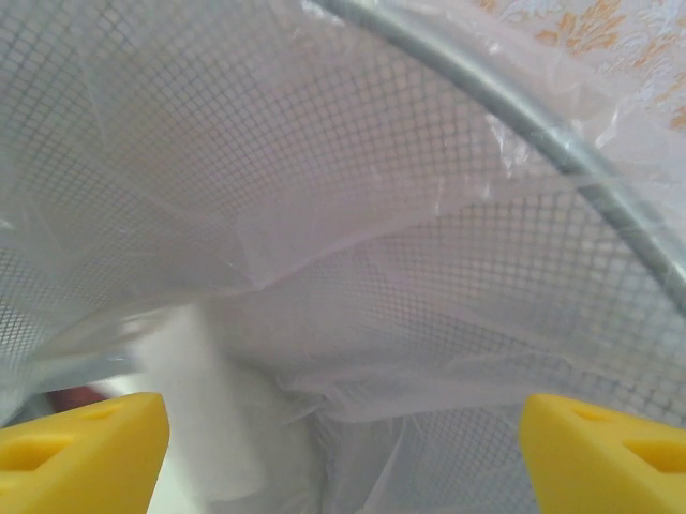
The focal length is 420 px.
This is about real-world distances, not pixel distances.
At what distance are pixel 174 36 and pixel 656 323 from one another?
0.396 feet

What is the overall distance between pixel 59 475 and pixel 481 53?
0.348ft

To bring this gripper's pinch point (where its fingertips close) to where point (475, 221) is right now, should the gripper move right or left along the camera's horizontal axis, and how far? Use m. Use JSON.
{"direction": "right", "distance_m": 0.033}

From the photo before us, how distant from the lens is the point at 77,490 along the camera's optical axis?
0.209 feet

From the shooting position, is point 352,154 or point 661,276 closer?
point 661,276

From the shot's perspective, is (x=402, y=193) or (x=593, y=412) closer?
(x=593, y=412)

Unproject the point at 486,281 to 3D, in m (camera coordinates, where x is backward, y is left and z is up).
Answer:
(-0.112, -0.039, -0.006)

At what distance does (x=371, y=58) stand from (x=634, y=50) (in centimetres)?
23.7

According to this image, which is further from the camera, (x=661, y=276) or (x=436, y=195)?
(x=436, y=195)

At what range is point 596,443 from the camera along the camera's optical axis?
6.9 centimetres

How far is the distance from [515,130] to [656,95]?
0.993 ft

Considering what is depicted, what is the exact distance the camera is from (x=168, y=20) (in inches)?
3.69

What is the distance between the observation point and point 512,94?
8.7 centimetres

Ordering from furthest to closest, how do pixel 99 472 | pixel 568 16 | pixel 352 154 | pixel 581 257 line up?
pixel 568 16 → pixel 352 154 → pixel 581 257 → pixel 99 472

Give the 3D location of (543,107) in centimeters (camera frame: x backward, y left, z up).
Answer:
(-8.7, -4.3, 3.1)

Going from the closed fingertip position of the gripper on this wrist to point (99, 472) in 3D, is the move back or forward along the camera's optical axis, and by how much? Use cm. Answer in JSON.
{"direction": "back", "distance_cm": 2.5}

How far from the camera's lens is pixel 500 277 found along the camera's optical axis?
10.8cm

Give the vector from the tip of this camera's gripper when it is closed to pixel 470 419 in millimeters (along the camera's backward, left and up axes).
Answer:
(-42, -42, -18)

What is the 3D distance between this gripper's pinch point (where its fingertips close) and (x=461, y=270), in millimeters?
50

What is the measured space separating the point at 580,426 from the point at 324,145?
0.282 ft

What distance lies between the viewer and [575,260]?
91mm

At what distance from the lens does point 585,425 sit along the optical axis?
7.4cm

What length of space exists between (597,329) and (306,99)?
87 millimetres

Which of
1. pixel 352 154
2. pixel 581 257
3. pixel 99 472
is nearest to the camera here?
pixel 99 472

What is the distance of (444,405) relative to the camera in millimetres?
145

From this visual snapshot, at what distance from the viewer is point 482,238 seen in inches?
4.16

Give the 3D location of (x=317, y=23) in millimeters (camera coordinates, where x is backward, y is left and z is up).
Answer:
(-90, 4, 51)
